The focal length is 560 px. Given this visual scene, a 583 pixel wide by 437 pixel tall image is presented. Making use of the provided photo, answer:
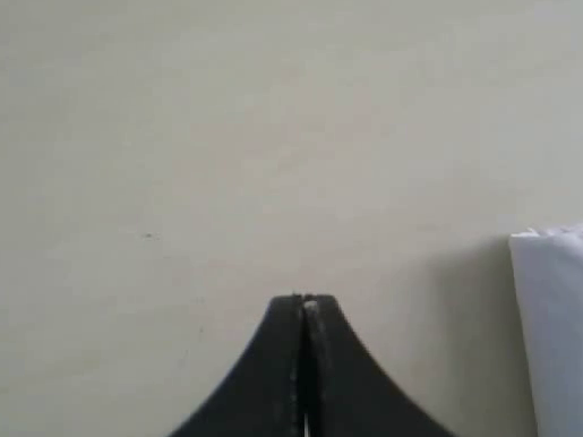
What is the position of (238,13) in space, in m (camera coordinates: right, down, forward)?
(-0.034, -0.131, 0.351)

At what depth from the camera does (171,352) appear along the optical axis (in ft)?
0.997

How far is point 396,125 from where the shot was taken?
337 mm

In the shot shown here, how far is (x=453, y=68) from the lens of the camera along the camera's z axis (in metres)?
0.347

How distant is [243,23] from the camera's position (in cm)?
34.9

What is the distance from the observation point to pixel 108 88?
336 mm

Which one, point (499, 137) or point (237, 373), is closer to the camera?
point (237, 373)

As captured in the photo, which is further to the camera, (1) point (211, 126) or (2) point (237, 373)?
(1) point (211, 126)

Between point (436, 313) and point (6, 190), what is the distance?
0.252m

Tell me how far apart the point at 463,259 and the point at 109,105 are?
0.227m

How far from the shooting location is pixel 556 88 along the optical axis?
0.346 m

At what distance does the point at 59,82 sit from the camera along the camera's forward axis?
33.6 centimetres

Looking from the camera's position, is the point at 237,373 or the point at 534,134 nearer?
the point at 237,373

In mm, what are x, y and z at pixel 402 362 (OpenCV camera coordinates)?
(60, 78, 307)

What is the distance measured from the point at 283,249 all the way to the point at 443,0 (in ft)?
0.638

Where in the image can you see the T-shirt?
(557, 339)

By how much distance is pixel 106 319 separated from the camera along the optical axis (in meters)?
0.306

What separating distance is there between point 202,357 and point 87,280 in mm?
76
